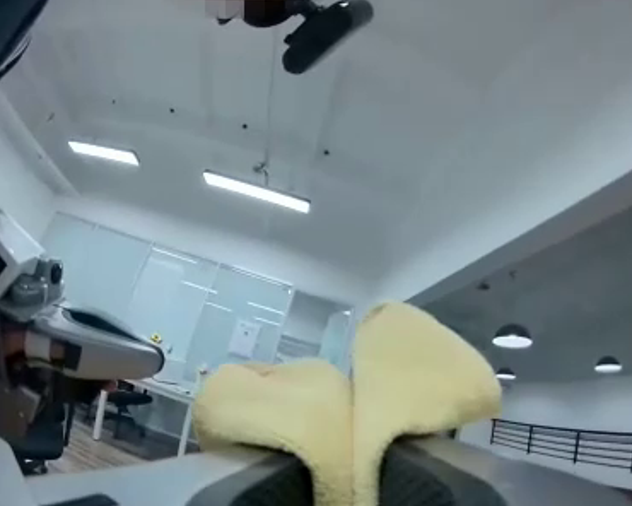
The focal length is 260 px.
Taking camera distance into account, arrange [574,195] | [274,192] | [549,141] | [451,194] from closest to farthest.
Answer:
[574,195], [549,141], [451,194], [274,192]

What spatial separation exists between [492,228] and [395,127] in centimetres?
165.9

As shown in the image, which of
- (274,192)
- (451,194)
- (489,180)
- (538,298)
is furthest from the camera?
(538,298)

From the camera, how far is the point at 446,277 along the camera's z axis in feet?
5.664

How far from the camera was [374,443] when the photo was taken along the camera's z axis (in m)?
0.078

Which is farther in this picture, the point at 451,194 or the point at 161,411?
the point at 161,411

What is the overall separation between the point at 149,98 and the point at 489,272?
4307 mm

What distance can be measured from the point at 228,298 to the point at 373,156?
255.8 centimetres

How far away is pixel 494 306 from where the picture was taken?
3754 millimetres

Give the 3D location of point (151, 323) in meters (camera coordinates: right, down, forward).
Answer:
(-2.225, 0.865, 3.144)

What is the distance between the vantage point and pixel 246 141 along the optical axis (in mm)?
3205

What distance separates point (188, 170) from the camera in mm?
3714

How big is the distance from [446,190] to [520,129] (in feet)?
3.073

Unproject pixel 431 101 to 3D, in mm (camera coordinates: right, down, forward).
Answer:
(1045, -1494, 2205)

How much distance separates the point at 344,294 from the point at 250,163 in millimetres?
2211

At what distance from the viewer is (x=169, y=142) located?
137.03 inches

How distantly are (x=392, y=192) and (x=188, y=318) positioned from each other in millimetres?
3081

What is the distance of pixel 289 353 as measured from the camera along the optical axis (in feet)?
10.963

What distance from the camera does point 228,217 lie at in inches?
157.94

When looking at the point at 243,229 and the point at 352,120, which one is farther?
the point at 243,229

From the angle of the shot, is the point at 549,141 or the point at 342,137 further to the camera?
the point at 342,137

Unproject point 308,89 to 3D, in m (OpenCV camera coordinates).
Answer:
(-0.118, -1.691, 2.539)

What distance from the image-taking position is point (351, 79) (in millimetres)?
2325
